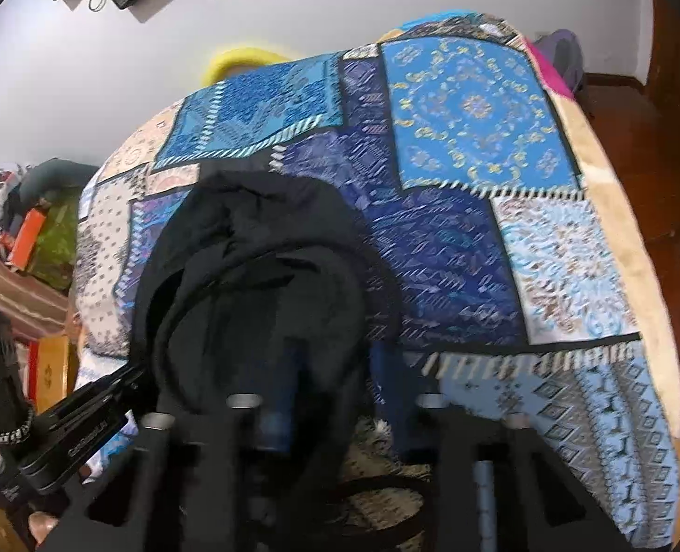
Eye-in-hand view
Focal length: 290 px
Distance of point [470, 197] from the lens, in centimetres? 22.1 cm
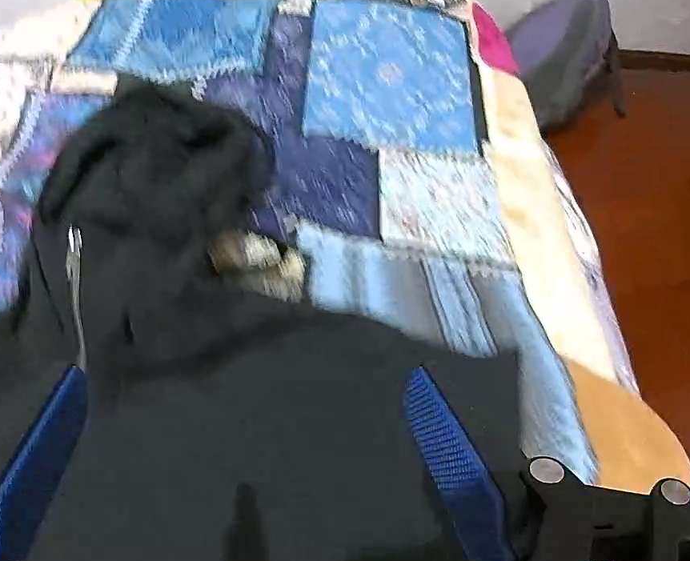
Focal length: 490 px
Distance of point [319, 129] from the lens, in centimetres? 49.0 cm
